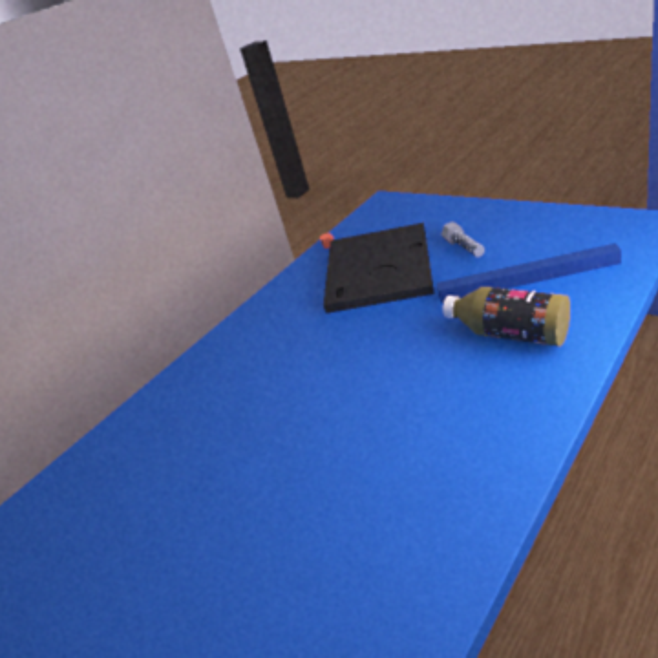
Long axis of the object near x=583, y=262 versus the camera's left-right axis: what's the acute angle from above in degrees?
1
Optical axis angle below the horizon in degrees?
33
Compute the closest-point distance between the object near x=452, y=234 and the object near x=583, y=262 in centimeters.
7
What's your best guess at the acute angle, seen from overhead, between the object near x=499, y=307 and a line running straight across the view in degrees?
32
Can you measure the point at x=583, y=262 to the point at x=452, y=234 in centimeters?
24
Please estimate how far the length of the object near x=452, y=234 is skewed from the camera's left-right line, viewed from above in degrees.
69
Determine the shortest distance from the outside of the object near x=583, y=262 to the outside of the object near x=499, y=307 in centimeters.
5
